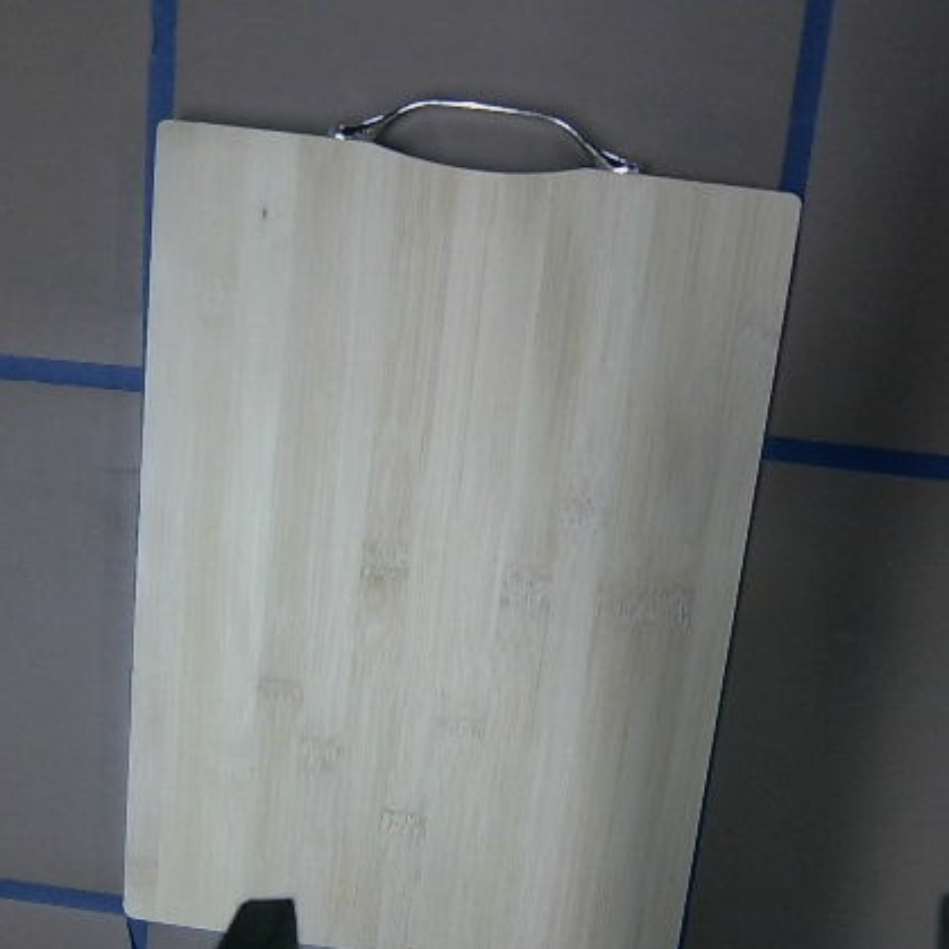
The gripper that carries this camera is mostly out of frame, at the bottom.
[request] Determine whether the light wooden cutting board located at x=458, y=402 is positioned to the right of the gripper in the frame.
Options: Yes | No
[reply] No
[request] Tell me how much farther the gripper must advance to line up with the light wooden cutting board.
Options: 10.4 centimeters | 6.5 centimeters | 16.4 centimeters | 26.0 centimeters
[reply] 26.0 centimeters
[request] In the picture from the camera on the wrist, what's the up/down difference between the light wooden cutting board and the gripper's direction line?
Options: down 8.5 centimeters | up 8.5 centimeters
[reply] up 8.5 centimeters
